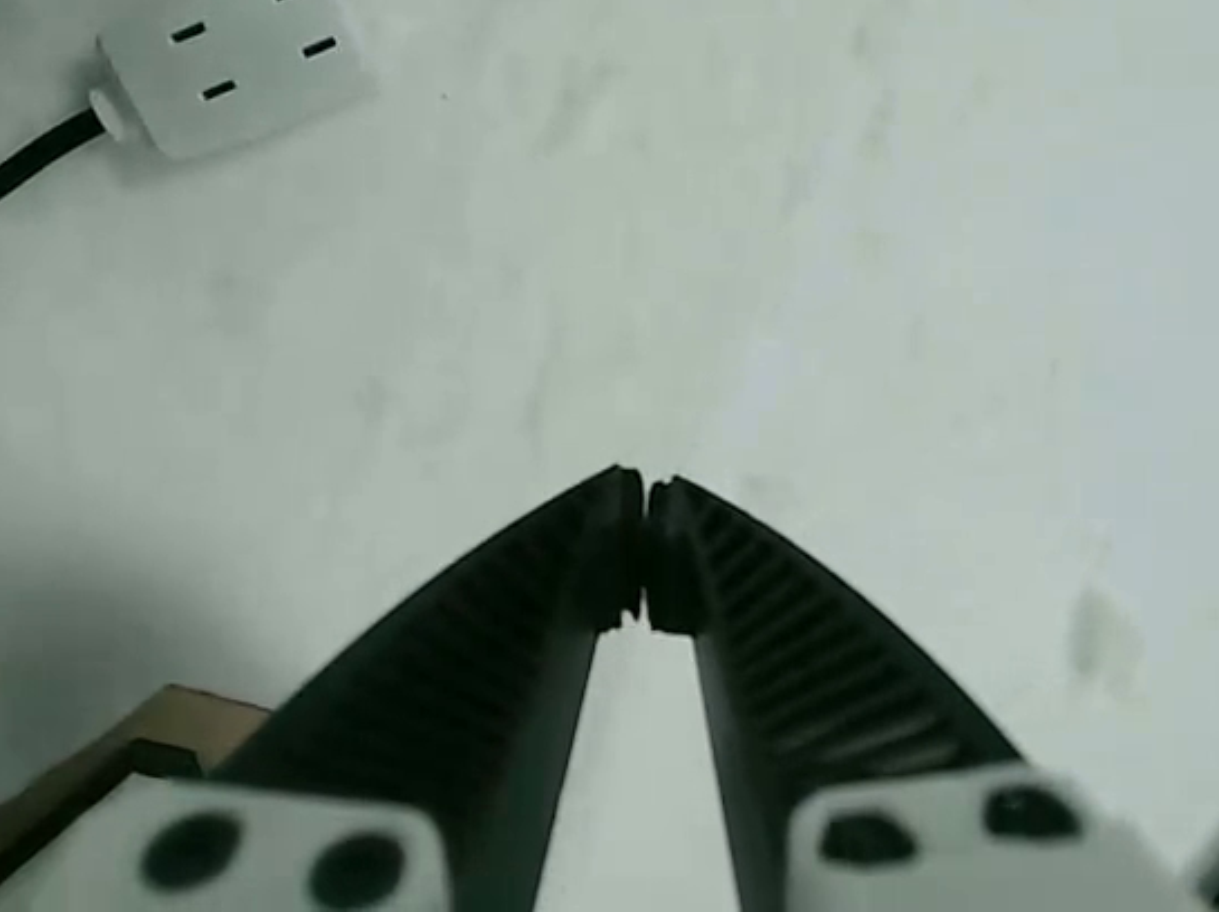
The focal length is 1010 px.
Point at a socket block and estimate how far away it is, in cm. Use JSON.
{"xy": [235, 52], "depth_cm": 20.2}
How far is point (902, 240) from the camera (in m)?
0.256
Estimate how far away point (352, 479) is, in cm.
23.7
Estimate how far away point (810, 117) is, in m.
0.247
